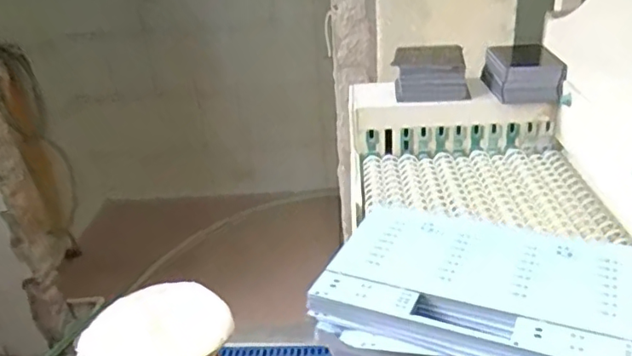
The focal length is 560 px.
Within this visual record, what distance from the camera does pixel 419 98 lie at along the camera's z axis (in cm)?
113.2

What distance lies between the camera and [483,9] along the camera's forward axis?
55.25 inches

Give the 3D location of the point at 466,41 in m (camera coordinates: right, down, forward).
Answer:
(0.384, -0.349, 1.437)

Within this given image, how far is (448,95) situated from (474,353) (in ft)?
2.965

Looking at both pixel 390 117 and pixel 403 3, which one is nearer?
pixel 390 117

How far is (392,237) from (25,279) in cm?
212.5

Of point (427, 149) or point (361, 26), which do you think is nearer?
point (427, 149)

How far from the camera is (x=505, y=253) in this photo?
32.2 centimetres

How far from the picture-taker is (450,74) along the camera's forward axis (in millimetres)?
1092

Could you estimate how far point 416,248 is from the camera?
1.103ft

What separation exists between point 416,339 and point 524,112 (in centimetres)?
93.9

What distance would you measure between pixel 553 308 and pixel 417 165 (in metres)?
0.837

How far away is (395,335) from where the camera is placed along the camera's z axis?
0.286 metres

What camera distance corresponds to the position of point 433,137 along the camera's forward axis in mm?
1156

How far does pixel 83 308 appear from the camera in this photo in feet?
7.815

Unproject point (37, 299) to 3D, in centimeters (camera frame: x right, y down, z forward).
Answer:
(-106.5, 46.5, 215.4)

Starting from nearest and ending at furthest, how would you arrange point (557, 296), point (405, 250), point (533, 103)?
point (557, 296) < point (405, 250) < point (533, 103)

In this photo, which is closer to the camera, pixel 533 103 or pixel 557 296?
pixel 557 296

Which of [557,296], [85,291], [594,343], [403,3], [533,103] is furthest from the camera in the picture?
[85,291]

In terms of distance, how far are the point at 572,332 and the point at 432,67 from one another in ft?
2.869

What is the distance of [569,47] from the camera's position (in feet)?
3.373

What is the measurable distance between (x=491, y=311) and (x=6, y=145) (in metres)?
1.992

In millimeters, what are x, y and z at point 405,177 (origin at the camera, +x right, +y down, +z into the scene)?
(171, -1, 1073)
